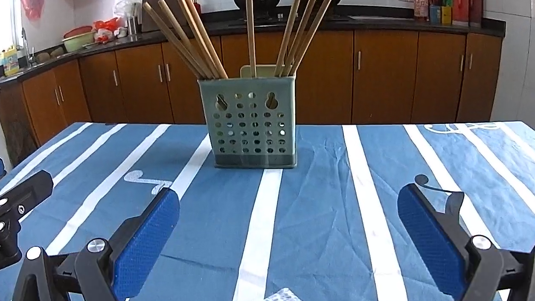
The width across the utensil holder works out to 13cm.
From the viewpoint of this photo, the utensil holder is 37cm away.
